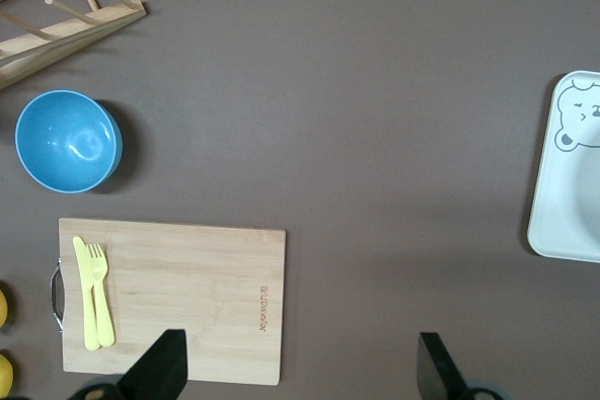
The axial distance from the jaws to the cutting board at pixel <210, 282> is 406 mm.
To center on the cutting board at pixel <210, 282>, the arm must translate left.
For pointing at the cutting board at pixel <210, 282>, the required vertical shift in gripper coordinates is down.
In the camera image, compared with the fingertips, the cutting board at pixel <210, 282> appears higher.
